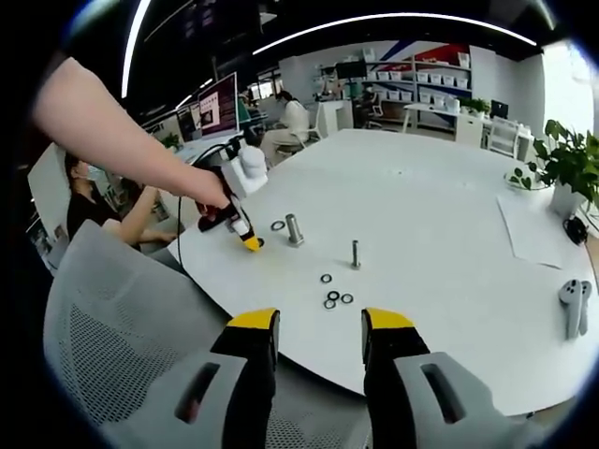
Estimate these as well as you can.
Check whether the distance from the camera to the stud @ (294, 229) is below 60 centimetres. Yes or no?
yes
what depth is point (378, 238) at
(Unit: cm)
36.9
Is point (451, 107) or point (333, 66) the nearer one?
point (451, 107)
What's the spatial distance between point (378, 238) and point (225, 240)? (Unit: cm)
34.9
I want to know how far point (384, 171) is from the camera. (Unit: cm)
59.3
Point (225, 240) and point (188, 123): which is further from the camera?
point (188, 123)
